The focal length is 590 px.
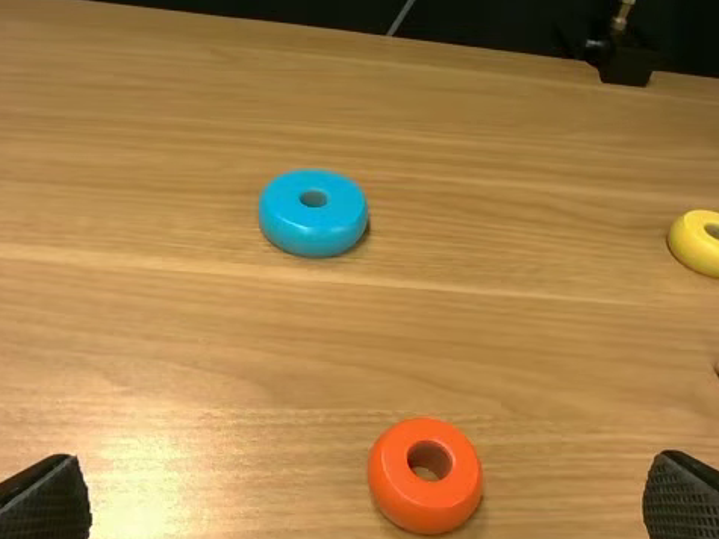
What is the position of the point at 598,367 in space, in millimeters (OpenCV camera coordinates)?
(117, 48, 287)

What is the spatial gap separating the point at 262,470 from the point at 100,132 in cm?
27.0

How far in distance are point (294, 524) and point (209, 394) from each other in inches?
2.66

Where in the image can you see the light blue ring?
(311, 233)

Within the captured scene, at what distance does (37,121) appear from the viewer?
0.391 m

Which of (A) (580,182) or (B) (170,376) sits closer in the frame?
(B) (170,376)

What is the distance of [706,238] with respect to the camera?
0.350 m

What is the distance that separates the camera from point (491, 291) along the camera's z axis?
0.319 metres

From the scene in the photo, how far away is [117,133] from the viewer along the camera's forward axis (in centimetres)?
39.2

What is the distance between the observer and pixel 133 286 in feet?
0.953

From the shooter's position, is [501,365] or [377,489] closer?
[377,489]

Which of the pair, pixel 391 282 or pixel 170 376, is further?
pixel 391 282

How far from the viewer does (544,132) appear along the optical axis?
46.9 centimetres

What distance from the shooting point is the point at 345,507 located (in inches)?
8.62

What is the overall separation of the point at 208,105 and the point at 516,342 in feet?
0.927

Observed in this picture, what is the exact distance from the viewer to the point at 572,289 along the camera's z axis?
0.329m

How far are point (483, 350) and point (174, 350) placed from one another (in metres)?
0.145

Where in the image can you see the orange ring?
(421, 501)

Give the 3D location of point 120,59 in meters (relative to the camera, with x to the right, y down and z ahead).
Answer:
(-0.190, -0.167, 0.474)
